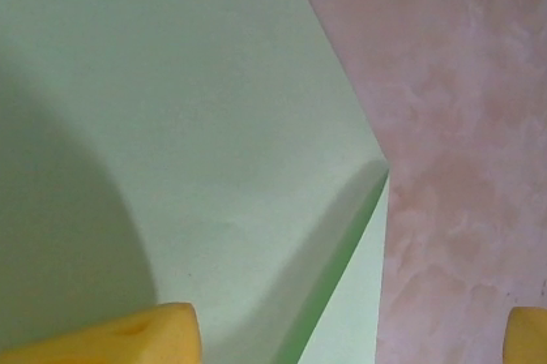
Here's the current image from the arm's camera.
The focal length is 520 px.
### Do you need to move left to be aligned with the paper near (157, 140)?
Yes

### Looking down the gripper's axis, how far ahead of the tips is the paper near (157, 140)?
1.2 inches

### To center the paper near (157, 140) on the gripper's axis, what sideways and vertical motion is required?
Left 1.7 inches / up 0.9 inches

